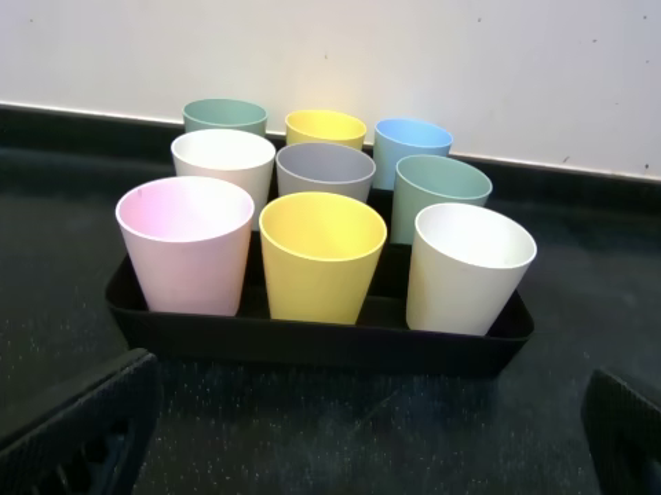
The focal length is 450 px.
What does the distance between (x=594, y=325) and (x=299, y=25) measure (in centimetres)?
39.4

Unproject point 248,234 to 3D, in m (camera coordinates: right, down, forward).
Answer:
(-0.049, -0.008, 0.272)

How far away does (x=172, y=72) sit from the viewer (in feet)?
1.586

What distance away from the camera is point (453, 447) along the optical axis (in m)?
0.249

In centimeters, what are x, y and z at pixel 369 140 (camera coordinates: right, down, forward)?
(4.6, -12.3, 51.3)

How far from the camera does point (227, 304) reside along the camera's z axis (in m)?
0.284

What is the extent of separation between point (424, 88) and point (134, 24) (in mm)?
308

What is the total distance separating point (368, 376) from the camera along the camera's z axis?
0.945 ft

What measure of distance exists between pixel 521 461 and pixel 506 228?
0.476ft

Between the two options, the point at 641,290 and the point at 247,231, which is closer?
the point at 247,231

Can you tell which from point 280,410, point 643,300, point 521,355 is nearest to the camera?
point 280,410

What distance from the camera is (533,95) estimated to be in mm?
486

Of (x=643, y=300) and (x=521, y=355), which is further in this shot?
(x=643, y=300)

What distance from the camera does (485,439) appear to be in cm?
25.5

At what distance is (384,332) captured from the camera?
262 mm

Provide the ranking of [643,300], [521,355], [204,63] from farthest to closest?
[204,63], [643,300], [521,355]

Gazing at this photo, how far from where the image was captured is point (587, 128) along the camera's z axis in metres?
0.504

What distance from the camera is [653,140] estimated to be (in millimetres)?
507

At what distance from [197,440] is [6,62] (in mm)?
473

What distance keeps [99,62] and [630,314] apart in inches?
22.50

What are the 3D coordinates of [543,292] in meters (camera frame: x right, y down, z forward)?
(0.189, 0.040, 0.387)

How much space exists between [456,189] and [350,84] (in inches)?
7.11

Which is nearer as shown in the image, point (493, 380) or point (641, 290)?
point (493, 380)
